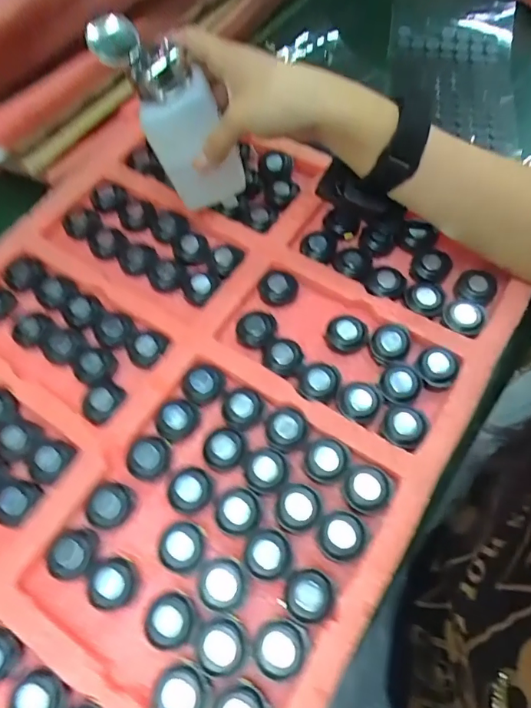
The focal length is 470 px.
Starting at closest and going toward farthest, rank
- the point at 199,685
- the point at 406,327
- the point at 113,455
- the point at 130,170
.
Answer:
the point at 199,685 < the point at 113,455 < the point at 406,327 < the point at 130,170

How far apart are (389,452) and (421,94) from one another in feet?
1.581

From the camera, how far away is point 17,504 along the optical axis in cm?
29.4

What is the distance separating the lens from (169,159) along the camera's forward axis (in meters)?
0.341

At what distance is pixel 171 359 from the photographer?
0.336 m

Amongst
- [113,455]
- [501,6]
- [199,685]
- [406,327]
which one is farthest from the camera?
[501,6]

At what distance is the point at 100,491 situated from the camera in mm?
291

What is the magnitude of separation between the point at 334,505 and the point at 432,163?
231mm

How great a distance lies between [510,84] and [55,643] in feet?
2.360

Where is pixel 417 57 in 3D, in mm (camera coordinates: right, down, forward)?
(168, -327, 516)

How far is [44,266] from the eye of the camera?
1.249ft

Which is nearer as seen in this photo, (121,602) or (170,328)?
(121,602)

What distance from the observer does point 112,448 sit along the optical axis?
30.8cm

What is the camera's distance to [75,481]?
11.85 inches

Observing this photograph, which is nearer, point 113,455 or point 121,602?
point 121,602

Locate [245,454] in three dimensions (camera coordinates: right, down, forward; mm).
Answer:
(-13, 65, 304)

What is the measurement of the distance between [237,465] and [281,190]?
236mm

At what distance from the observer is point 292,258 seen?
14.42 inches

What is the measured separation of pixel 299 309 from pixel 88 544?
0.216m

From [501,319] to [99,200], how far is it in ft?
1.113

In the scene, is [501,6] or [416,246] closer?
[416,246]

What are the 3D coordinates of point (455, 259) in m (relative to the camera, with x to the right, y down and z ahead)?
(0.146, -0.073, 0.361)

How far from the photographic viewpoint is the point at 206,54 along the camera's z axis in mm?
307
